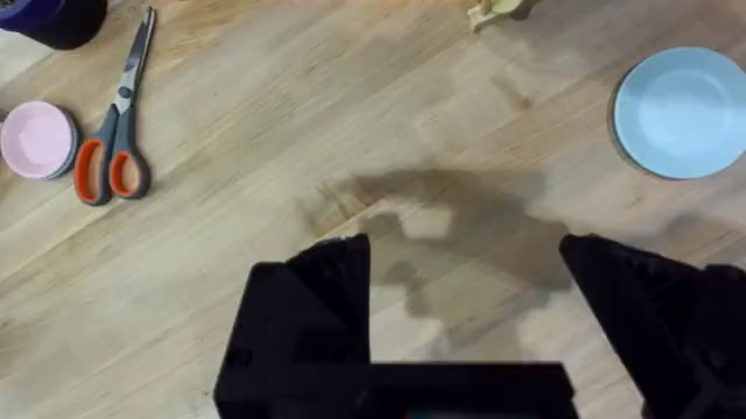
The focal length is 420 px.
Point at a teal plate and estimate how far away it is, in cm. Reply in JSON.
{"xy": [680, 104], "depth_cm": 36.9}
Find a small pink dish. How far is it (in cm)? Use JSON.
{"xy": [37, 129], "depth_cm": 44.0}
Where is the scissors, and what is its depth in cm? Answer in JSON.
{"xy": [110, 151], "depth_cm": 43.2}
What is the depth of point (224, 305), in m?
0.424
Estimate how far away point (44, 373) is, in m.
0.447
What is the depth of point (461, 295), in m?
0.395
